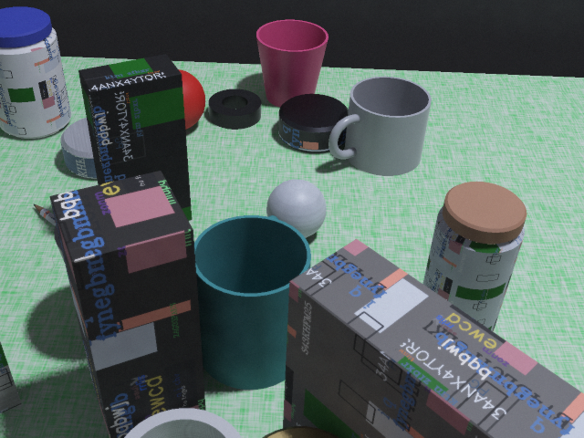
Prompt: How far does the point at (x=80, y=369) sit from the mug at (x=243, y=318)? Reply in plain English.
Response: The segment joining the mug at (x=243, y=318) and the point at (x=80, y=369) has a length of 16.0 centimeters.

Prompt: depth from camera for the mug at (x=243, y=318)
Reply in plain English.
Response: The distance between the lens and the mug at (x=243, y=318) is 52.2 centimeters.

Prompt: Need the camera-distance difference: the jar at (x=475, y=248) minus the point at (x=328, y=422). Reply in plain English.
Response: The depth gap between the point at (x=328, y=422) and the farther jar at (x=475, y=248) is 10.3 centimeters.

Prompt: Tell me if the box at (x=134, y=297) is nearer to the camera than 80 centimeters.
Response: yep

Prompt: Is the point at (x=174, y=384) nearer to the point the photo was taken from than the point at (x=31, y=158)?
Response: yep

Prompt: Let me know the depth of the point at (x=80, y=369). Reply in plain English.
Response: Relative to the camera, the point at (x=80, y=369) sits at a depth of 58.5 centimeters.

